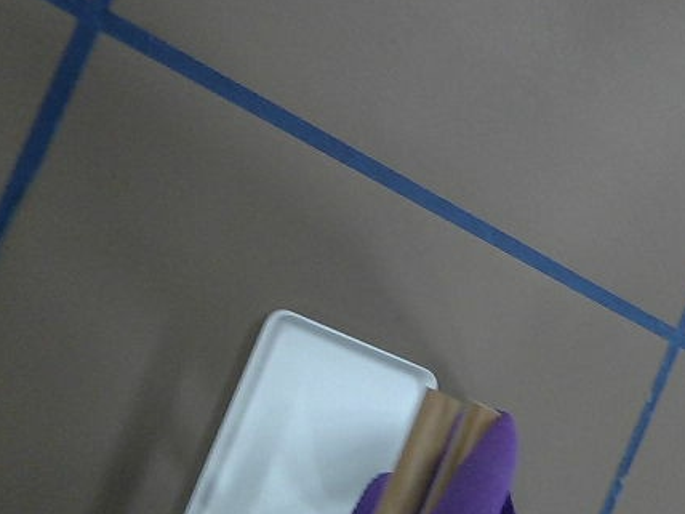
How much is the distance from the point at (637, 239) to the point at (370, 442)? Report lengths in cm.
21.8 centimetres
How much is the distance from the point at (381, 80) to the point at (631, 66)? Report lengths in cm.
16.9 centimetres
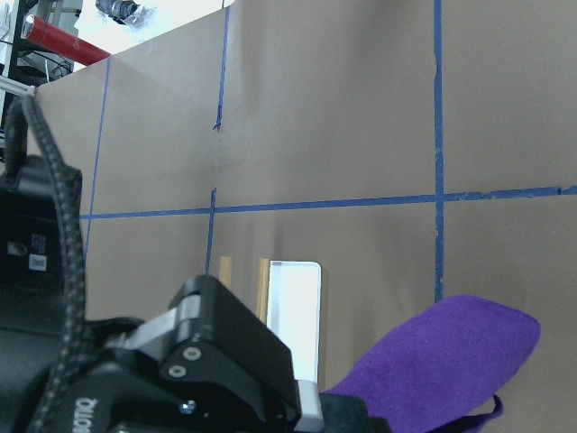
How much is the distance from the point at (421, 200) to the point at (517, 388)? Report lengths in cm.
23.8 centimetres
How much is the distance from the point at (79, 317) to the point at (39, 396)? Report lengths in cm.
3.5 centimetres
